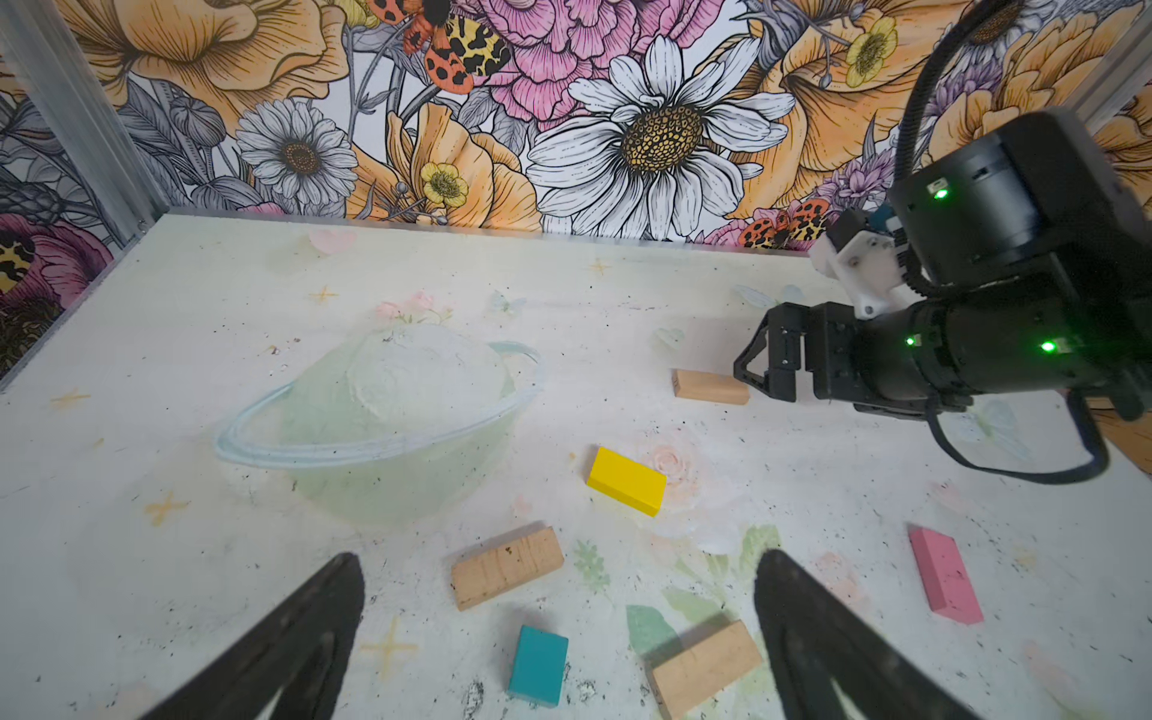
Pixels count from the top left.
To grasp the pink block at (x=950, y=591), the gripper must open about 0.035 m.
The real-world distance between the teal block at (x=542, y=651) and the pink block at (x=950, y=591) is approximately 0.325 m.
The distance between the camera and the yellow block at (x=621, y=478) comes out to 0.334 m.
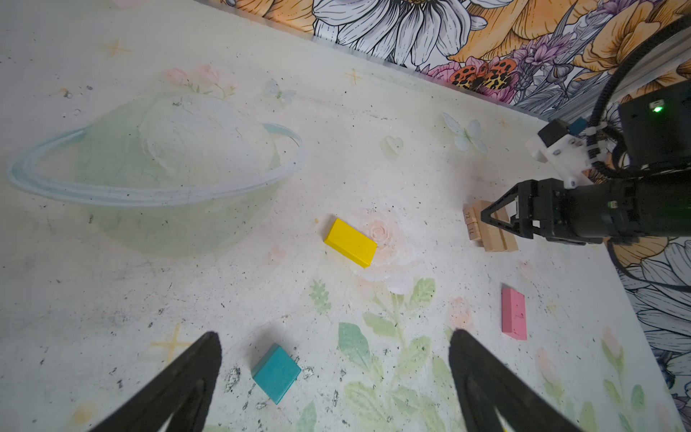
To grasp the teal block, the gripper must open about 0.033 m.
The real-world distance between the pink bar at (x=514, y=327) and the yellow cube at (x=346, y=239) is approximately 0.269 m.
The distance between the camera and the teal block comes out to 0.208 m.
